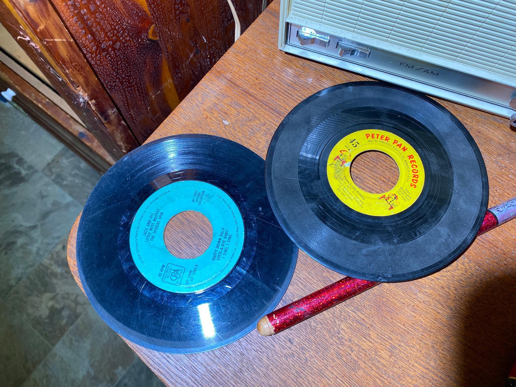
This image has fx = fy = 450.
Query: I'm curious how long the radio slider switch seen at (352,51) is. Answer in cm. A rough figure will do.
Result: 3 centimeters
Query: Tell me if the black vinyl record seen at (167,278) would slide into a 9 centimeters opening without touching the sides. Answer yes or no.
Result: no
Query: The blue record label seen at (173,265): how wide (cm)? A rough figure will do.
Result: 9 centimeters
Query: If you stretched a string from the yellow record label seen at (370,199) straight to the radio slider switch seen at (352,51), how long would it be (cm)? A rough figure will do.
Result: 12 centimeters
